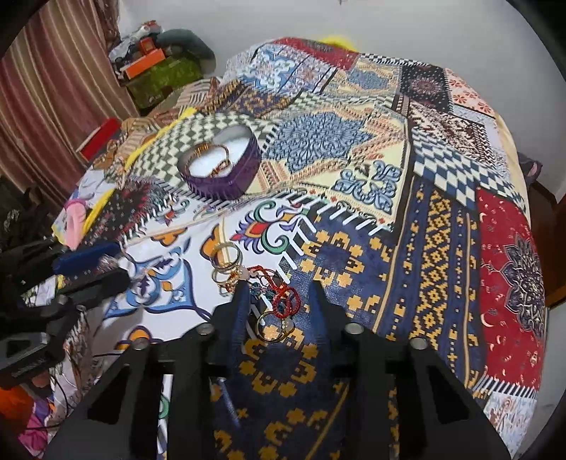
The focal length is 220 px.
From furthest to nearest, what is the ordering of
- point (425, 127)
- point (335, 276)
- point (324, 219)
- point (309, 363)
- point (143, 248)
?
point (425, 127) → point (143, 248) → point (324, 219) → point (335, 276) → point (309, 363)

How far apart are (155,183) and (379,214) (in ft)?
0.915

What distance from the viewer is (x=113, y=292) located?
103 millimetres

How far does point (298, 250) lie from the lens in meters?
0.143

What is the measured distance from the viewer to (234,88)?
395 mm

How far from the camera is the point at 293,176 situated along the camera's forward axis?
0.214 meters

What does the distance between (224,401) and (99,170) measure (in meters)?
0.919

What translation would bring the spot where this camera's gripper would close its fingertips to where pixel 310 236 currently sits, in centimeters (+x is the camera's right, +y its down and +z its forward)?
(2.3, -3.5, 1.9)

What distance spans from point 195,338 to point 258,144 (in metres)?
0.249

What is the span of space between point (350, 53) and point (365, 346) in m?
0.778

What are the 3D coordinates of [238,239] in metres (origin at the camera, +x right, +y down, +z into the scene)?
(-0.027, 0.004, 0.157)

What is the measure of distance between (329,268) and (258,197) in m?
0.098

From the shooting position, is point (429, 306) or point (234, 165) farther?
point (234, 165)

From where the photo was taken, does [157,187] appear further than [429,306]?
Yes

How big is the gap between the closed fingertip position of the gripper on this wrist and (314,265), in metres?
0.029

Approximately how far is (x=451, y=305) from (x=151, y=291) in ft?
0.710

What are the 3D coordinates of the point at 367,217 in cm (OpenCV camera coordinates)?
(6.8, -1.2, 15.1)

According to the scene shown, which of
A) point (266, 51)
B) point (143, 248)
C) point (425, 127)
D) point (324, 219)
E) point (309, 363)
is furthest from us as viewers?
point (266, 51)

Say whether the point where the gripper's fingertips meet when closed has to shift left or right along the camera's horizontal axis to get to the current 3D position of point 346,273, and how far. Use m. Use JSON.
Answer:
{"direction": "right", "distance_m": 0.042}

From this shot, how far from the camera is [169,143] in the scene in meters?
0.308

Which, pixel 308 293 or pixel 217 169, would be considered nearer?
pixel 308 293

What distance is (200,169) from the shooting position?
0.237m

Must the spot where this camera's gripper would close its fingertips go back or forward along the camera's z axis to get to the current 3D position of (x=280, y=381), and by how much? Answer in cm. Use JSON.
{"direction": "back", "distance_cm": 3.4}

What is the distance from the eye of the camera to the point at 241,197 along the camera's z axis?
22.9 centimetres

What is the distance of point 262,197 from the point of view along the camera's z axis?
0.182 m

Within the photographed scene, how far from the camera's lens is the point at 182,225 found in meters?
0.219

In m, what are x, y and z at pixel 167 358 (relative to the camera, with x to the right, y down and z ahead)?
(-0.039, 0.045, 0.063)
